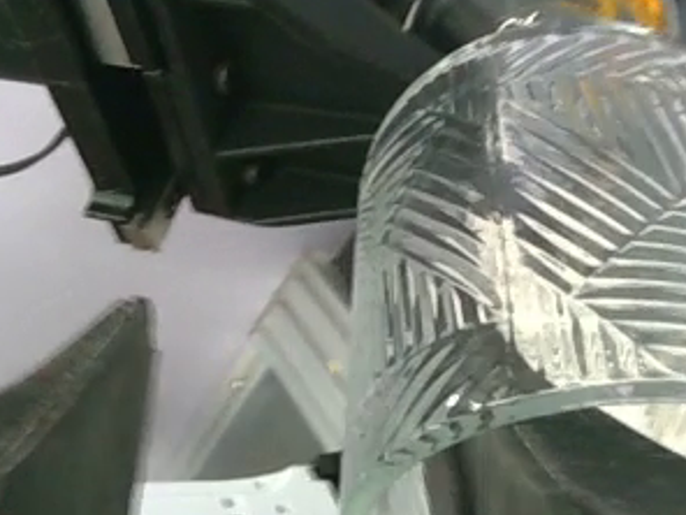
point (320,63) z distance from camera = 17.8 cm
the bowl at (599,240) range from camera = 10.8 cm
point (629,233) or point (564,502) in front = point (564,502)
point (59,451) z-depth = 9.6 cm
